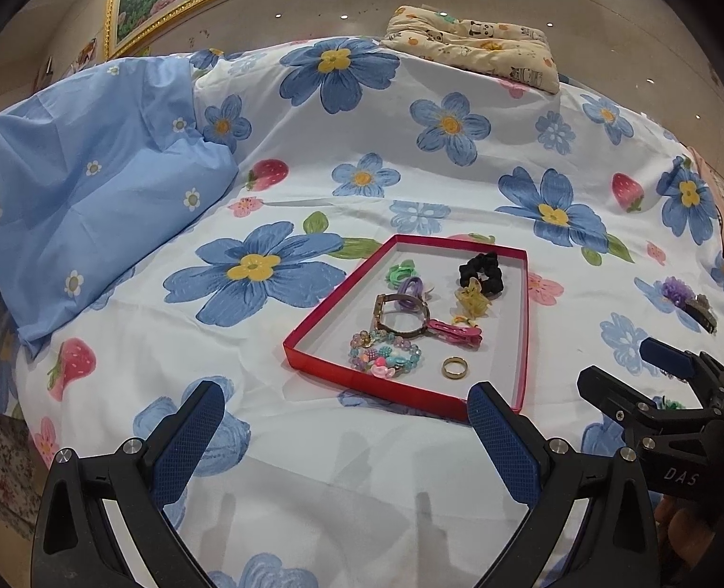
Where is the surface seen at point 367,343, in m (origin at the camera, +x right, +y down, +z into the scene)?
(0.006, 0.048, 0.282)

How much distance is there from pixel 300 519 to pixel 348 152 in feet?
2.142

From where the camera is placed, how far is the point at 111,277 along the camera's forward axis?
37.7 cm

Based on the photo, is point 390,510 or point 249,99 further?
point 249,99

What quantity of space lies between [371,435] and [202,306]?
28.4cm

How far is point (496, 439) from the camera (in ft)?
0.268

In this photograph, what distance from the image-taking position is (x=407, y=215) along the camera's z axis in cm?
51.8

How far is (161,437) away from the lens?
0.063m

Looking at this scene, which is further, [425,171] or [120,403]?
[425,171]

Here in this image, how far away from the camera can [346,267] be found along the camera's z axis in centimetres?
41.4

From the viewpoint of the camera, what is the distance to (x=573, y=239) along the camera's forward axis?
453mm

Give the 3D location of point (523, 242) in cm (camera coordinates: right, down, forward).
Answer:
(27.8, -8.9, 44.1)

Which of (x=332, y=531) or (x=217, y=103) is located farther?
(x=217, y=103)

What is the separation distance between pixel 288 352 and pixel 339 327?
0.071 metres

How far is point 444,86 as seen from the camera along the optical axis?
0.504 metres

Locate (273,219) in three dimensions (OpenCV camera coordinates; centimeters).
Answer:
(-17.3, -14.9, 54.6)

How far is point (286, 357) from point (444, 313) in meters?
0.178

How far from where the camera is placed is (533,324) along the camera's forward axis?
285 mm

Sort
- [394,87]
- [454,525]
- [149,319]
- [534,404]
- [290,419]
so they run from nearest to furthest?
[454,525], [290,419], [534,404], [149,319], [394,87]

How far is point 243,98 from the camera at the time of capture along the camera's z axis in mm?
573

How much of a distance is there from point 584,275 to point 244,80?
2.769 feet

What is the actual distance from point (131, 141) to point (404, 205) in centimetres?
71.2

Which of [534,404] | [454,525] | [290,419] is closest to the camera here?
[454,525]
